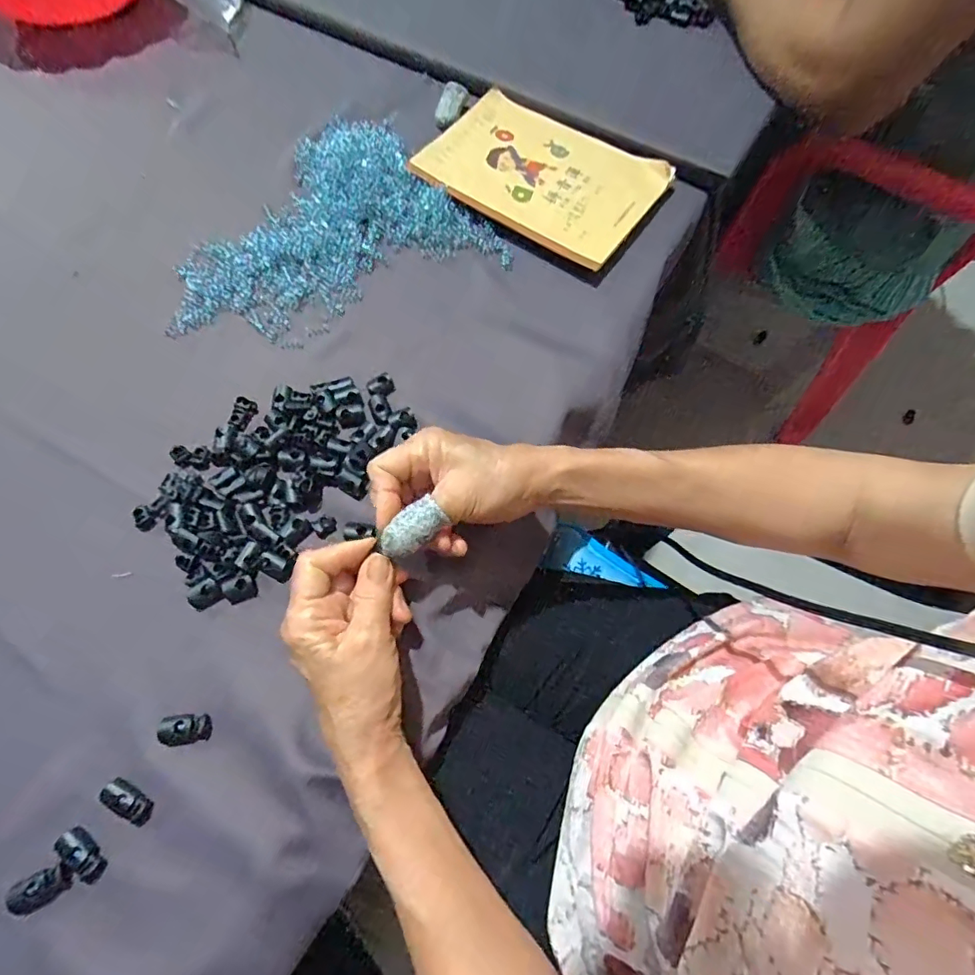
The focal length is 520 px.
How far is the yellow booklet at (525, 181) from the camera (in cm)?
47.8
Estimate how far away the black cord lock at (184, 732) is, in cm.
31.9
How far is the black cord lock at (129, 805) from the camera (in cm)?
30.1
